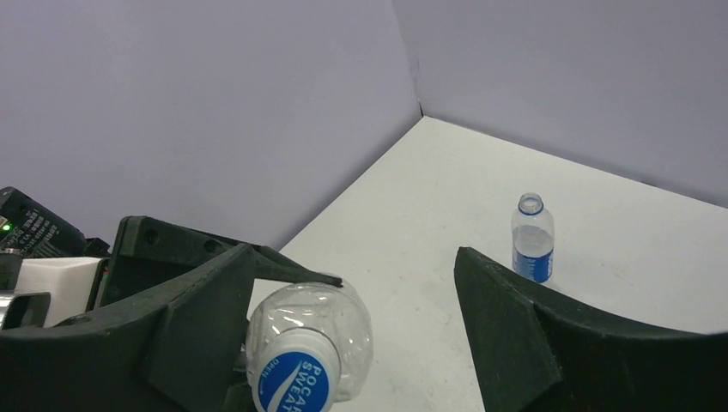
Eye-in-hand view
**From the camera's angle, does the white cap at (294, 384) head right if it's pushed away from the capless blue-labelled bottle at (531, 222)?**
no

**With the camera turned upside down around its lens axis, which side of the white cap at (294, 384) would the capless blue-labelled bottle at (531, 222) be on, left or right?**
left

**Suppose the lens is sharp at the distance of the white cap at (294, 384). Is the capless blue-labelled bottle at (531, 222) blurry from being in front of the focus or behind the focus?**
behind the focus

**If the photo is revealed on screen with an upward wipe, which of the white cap at (294, 384) or the capless blue-labelled bottle at (531, 222) shows up first?**
the white cap

